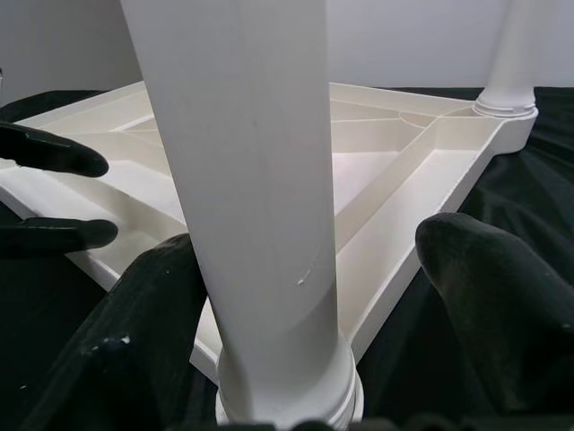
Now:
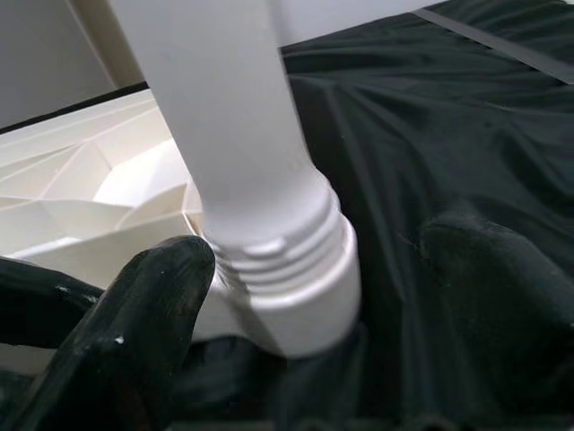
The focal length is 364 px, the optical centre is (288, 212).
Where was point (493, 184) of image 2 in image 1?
out of view
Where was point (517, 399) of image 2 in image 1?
on the gripper
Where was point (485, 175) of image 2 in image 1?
out of view
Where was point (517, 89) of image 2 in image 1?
out of view
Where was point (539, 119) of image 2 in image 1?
out of view
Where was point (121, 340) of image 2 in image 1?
on the gripper
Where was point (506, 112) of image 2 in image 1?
out of view
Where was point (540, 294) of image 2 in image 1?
on the gripper
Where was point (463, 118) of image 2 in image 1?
out of view
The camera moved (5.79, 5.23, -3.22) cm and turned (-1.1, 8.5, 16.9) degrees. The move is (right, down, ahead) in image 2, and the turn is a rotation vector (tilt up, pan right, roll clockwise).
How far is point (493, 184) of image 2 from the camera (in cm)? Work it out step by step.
Same point in image 1: out of view, so can't triangulate
Depth ≈ 17.9 cm
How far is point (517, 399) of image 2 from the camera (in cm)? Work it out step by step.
Same point in image 1: it moves with the camera, so can't triangulate
Depth ≈ 6.7 cm
